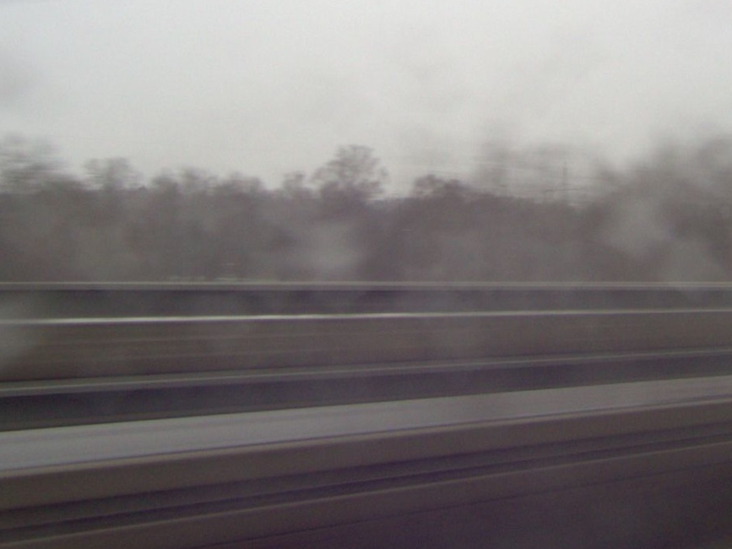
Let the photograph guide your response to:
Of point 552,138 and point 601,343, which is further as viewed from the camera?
point 552,138

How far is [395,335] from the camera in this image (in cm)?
335

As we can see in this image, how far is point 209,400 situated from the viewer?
14.4ft

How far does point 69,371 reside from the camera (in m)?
2.78

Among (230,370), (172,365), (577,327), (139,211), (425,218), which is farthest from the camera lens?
(425,218)

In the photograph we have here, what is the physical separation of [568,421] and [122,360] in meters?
1.83

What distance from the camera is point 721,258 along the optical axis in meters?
28.8

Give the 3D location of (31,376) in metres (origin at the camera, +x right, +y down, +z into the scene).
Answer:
(-1.06, 0.31, 2.74)

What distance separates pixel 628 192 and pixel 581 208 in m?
2.15

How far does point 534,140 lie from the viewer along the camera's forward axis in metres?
27.0

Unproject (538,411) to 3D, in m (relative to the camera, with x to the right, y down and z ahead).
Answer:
(0.74, 0.56, 3.52)

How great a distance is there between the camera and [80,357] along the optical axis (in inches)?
110

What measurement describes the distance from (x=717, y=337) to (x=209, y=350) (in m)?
2.71

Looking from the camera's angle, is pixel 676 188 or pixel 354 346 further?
pixel 676 188

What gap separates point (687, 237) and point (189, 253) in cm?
2911

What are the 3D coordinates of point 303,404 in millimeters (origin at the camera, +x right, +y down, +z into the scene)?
(-317, 652, 4395)

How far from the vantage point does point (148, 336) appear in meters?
2.90

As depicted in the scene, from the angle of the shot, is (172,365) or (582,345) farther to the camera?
(582,345)

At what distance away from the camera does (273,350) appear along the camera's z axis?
3.12 m

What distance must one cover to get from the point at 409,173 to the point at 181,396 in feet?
79.5

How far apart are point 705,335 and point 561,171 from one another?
22577mm

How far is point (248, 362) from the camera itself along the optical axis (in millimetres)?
3020

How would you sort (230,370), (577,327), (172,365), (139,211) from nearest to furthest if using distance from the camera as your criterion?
(172,365) → (230,370) → (577,327) → (139,211)
